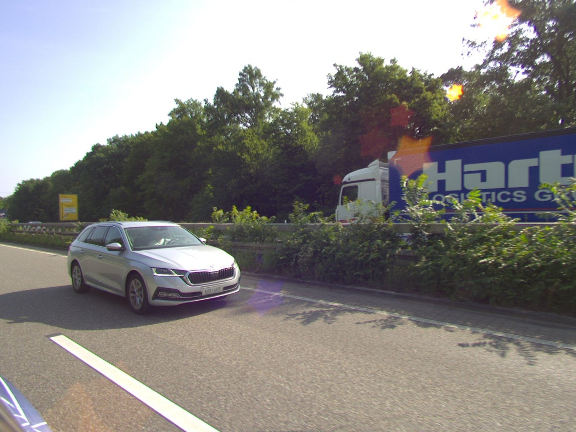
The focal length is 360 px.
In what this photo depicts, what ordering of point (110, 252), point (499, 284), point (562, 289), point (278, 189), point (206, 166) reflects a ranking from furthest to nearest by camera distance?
point (206, 166) → point (278, 189) → point (110, 252) → point (499, 284) → point (562, 289)

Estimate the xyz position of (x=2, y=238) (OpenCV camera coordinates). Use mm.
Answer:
(-22609, 1764, 28890)

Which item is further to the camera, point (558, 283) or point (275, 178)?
point (275, 178)

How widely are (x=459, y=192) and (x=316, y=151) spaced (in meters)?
29.5

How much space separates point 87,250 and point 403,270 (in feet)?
21.7

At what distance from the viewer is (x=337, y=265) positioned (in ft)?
24.5

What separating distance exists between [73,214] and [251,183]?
37.7 m

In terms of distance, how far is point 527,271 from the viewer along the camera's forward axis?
5.27 meters

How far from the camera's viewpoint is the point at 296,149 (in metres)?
49.2

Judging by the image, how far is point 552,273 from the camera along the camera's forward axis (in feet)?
16.8

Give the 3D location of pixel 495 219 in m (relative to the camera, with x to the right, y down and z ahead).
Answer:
(3.59, 0.05, 6.14)

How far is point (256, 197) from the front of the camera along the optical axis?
166 ft

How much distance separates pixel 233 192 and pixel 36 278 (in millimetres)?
41033

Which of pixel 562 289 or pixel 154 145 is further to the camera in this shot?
pixel 154 145

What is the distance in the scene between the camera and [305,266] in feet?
28.3

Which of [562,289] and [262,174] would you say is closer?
[562,289]

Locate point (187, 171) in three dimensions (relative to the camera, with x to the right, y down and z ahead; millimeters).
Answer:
(-18954, -8232, 68110)

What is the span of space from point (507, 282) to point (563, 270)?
76 cm

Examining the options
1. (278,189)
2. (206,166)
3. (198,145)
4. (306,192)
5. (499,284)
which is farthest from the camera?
(198,145)

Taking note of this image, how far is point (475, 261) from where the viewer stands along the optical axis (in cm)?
583

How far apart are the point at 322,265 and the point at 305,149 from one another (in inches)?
1644

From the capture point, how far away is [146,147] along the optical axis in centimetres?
8049

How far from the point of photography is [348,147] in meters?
38.7
